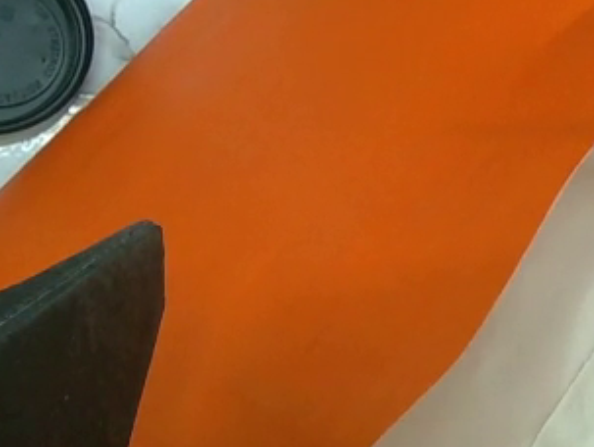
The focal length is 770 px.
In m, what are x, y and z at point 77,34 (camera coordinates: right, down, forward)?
(-0.105, -0.092, 0.382)

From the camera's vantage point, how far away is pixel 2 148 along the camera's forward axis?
1.250 feet

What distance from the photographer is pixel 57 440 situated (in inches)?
4.47

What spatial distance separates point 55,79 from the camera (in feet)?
1.260

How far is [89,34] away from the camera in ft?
1.247

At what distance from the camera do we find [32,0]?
1.244 ft

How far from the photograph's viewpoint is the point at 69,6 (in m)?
0.379

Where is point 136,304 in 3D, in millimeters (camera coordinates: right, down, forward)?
(-27, 14, 140)

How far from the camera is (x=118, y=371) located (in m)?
0.133

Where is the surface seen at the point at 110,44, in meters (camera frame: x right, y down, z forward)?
(-0.092, -0.090, 0.395)

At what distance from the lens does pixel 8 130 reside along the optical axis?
373 mm

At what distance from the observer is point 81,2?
37.8 centimetres
